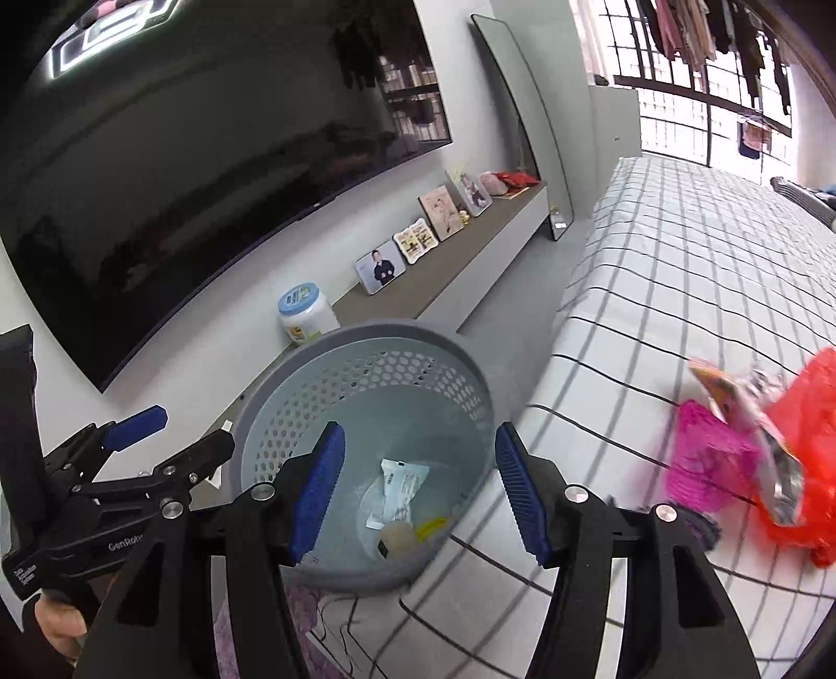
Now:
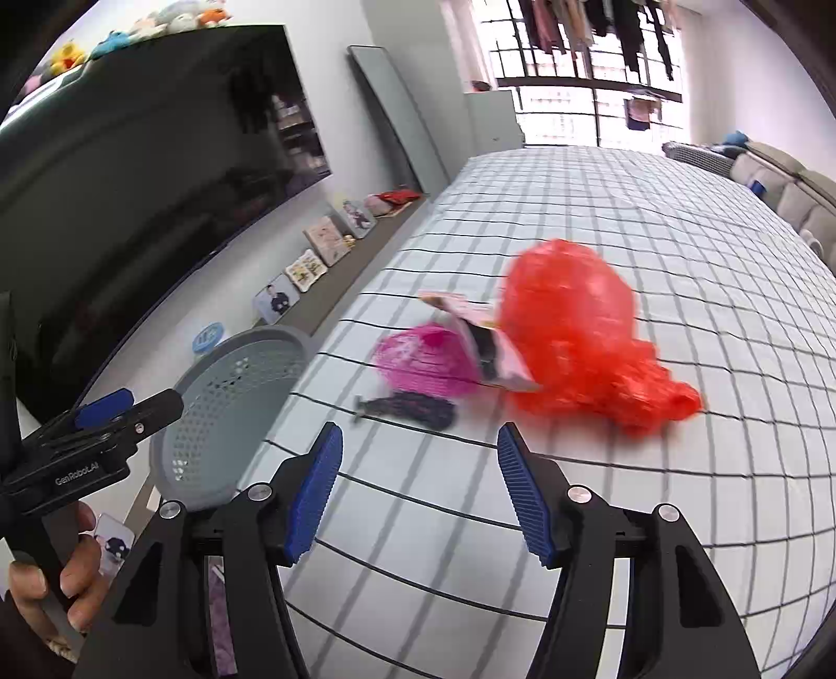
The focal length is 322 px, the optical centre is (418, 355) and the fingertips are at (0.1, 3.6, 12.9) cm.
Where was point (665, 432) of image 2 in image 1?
out of view
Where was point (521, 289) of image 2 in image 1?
[811, 401]
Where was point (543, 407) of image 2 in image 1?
[796, 544]
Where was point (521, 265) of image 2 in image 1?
[812, 369]
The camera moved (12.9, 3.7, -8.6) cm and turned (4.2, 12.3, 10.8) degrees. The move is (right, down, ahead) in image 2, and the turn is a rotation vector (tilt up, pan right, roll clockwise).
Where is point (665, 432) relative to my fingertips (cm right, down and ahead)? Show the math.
Same point in image 1: out of view, so can't triangulate
Estimated depth ~ 15.7 cm
Right of the camera ~ 15.9 cm
Down from the camera ~ 5.0 cm
Offset = (right, down, depth) - fingertips = (15.9, 5.0, 15.7) - (0.1, 3.6, 12.9) = (15.8, 1.4, 2.8) cm
Between the fingers? no
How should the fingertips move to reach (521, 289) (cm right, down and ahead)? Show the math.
Same point in image 1: (811, 401)
Lens distortion: too large to triangulate
Estimated depth ~ 18.1 cm
Right of the camera ~ 6.1 cm
Down from the camera ~ -3.9 cm
Offset = (right, down, depth) - fingertips = (6.1, -3.9, 18.1) - (0.1, 3.6, 12.9) = (6.0, -7.5, 5.2) cm
Between the fingers? no
